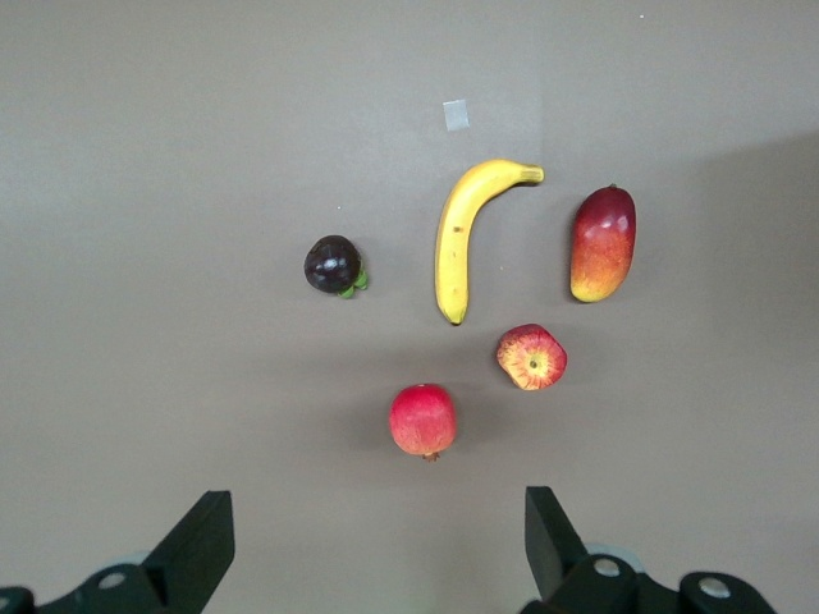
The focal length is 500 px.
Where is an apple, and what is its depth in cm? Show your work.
Location: (532, 357)
Opposite edges: (506, 332), (556, 382)
Size in the image = √((556 - 506)² + (382 - 332)²) = 71 px
True size ≈ 7.3 cm
Distance = focal length × true size / size in the image = 500 × 7.3 / 71 = 51.4 cm
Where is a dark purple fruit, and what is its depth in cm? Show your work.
Location: (334, 269)
Opposite edges: (320, 240), (348, 296)
Size in the image = √((348 - 320)² + (296 - 240)²) = 63 px
True size ≈ 6.9 cm
Distance = focal length × true size / size in the image = 500 × 6.9 / 63 = 54.8 cm
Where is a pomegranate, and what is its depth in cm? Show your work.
Location: (422, 412)
Opposite edges: (422, 384), (422, 457)
Size in the image = 457 - 384 = 73 px
True size ≈ 7.8 cm
Distance = focal length × true size / size in the image = 500 × 7.8 / 73 = 53.4 cm
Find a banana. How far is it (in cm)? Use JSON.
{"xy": [490, 178], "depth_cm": 51.4}
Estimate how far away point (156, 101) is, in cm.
54.3
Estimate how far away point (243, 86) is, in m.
0.54
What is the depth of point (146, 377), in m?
0.60
